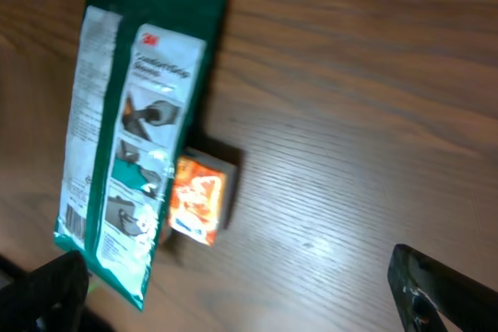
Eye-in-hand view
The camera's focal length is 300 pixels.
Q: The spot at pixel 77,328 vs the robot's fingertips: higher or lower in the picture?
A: Lower
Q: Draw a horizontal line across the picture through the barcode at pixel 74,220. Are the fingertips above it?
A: No
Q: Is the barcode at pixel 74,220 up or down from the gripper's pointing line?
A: down
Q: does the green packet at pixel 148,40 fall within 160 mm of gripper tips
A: No
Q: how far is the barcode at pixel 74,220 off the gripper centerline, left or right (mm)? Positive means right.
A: -169
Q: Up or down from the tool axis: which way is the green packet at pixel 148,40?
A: up
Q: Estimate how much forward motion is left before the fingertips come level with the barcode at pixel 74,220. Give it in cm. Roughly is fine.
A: 19
